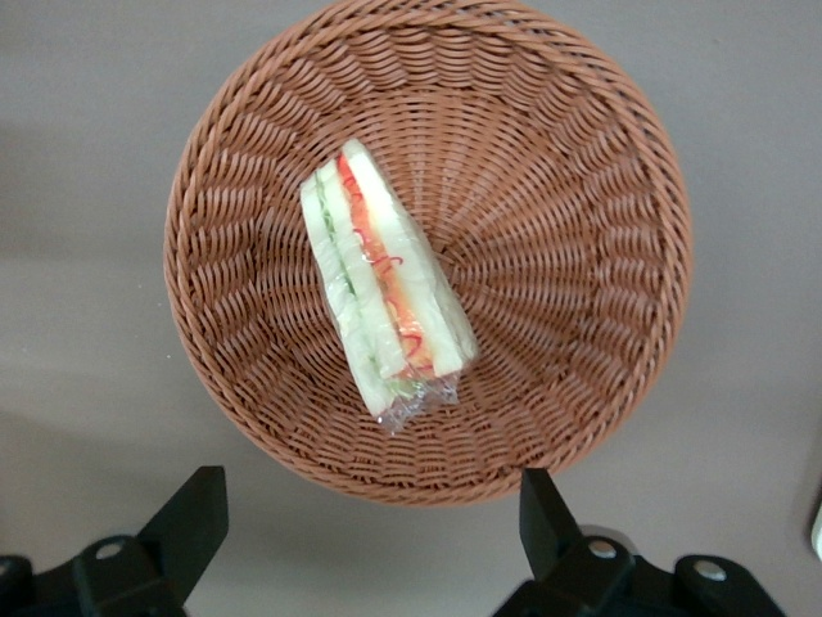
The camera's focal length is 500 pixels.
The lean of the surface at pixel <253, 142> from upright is 27 degrees.
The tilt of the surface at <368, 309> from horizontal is 50 degrees.
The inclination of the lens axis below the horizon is 73 degrees.
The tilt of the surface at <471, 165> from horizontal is 6 degrees.
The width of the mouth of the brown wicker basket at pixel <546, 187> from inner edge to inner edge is 27.4 cm.
